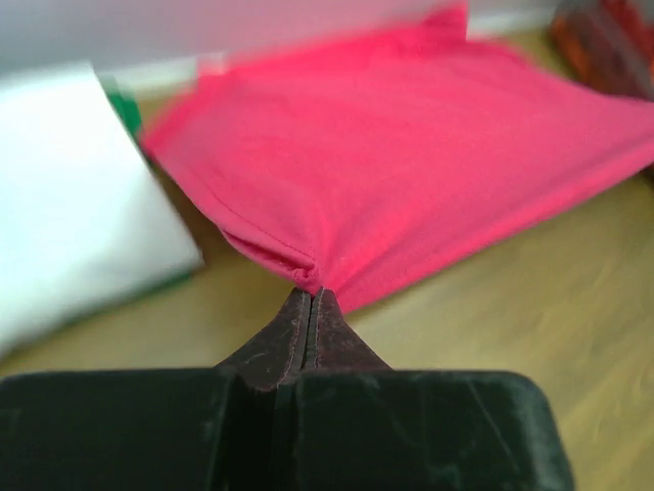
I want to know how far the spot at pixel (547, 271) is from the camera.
About 17.8 in.
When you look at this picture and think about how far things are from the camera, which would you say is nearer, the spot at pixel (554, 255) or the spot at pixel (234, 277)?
I'd say the spot at pixel (234, 277).
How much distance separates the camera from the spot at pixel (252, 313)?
Approximately 13.2 in.
